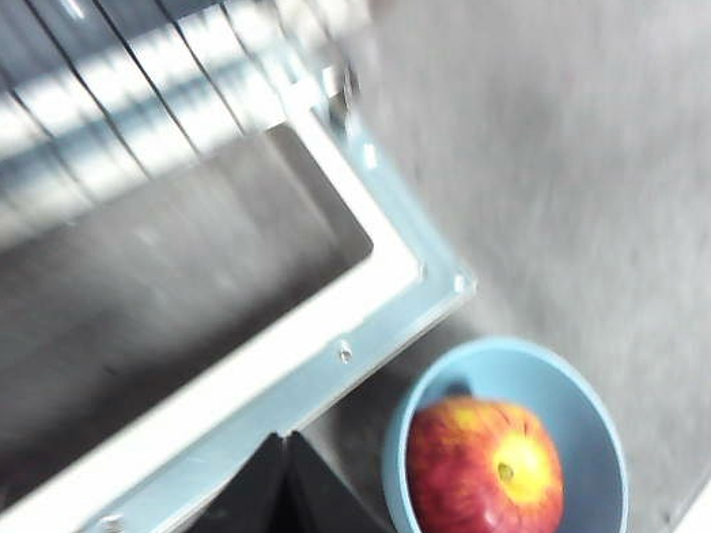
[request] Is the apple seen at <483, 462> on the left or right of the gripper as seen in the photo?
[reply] The apple seen at <483, 462>? right.
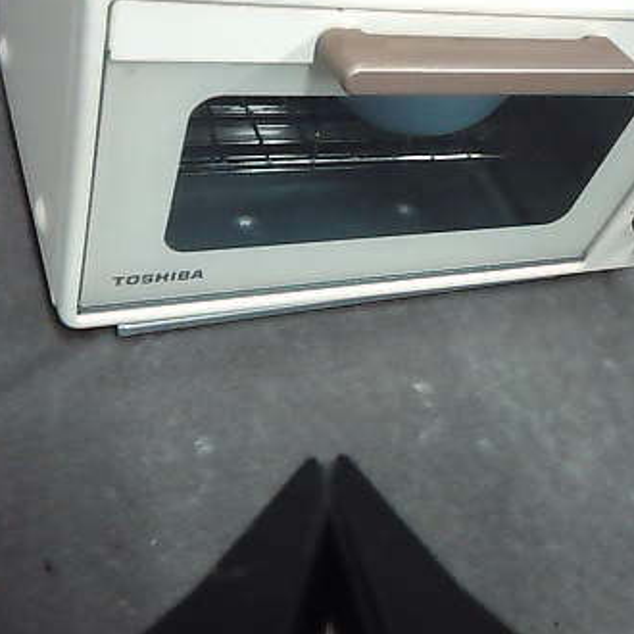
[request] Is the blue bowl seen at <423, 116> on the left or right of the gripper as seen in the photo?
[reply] The blue bowl seen at <423, 116>? right.
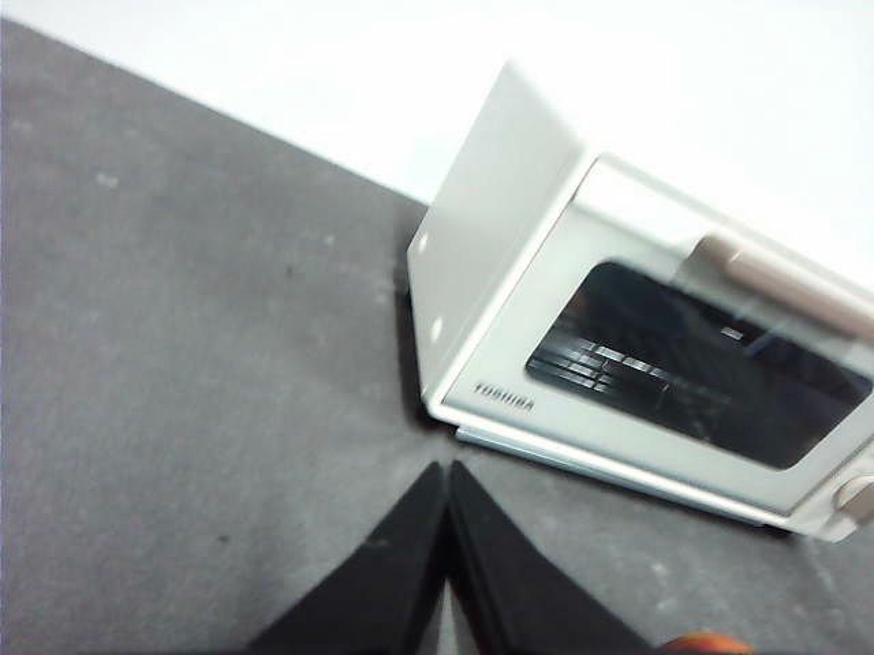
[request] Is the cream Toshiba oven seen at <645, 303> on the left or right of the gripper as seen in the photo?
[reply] The cream Toshiba oven seen at <645, 303>? right.
